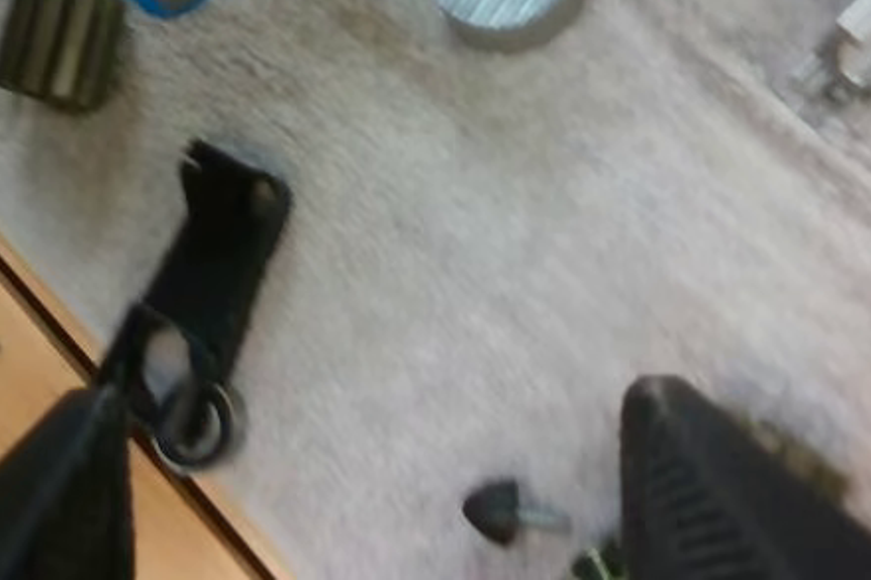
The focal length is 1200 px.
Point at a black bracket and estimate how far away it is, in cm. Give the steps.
Pixel: (202, 293)
Edge pixels: (154, 442), (262, 170)
Size in pixels = √((262 - 154)² + (442 - 170)²) = 293 px
Actual size ≈ 9.5 cm
Depth = focal length × actual size / size in pixels = 1200 × 9.5 / 293 = 38.9 cm
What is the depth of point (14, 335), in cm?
43.3
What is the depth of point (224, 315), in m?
0.397
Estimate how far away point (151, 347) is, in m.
0.408
